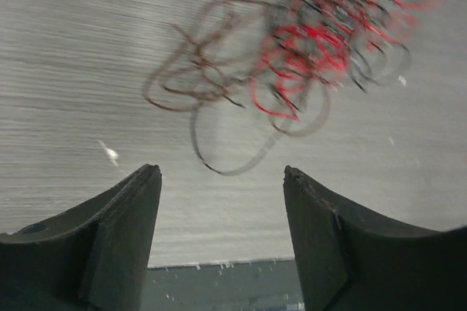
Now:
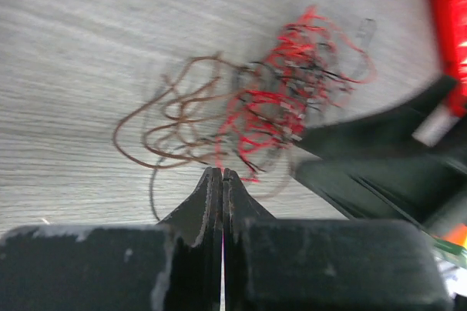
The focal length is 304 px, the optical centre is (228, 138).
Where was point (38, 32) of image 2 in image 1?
out of view
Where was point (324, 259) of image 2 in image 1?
on the gripper
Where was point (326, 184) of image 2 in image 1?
moved
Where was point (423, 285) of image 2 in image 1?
on the gripper
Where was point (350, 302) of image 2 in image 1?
on the gripper
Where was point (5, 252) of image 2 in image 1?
on the gripper
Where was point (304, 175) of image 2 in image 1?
moved
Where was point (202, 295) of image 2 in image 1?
on the gripper
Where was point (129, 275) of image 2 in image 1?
on the gripper
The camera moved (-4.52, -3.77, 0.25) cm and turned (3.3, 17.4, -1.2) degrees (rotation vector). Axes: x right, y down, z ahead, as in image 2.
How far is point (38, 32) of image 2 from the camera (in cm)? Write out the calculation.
Same point in image 1: out of view, so can't triangulate
Depth by eye: about 16.4 cm
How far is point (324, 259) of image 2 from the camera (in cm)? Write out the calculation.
Same point in image 1: it moves with the camera, so can't triangulate
Depth by eye: about 3.2 cm
